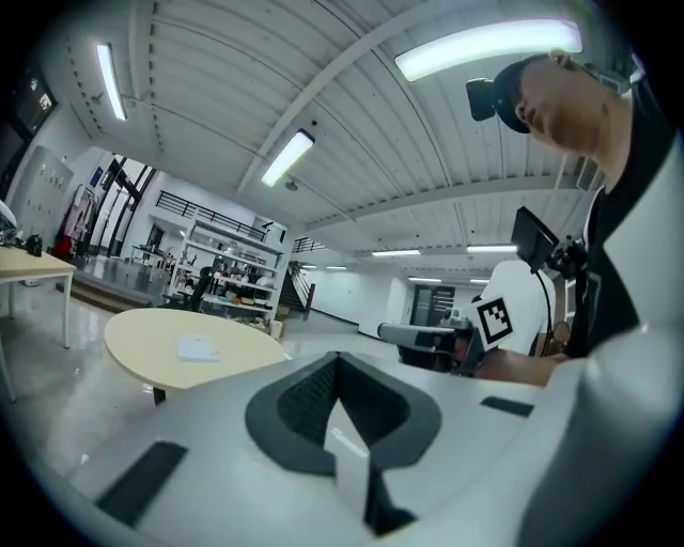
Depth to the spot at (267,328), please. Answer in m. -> approximately 2.743 meters
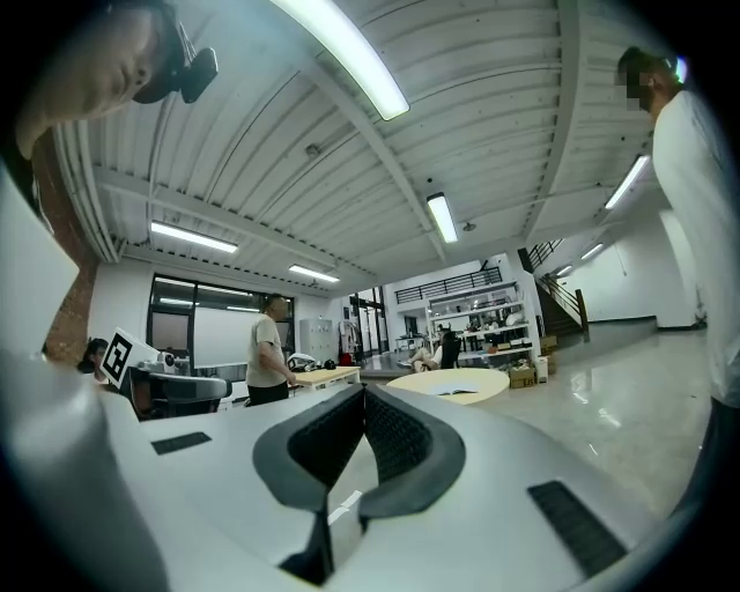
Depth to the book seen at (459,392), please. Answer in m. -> approximately 0.958 meters
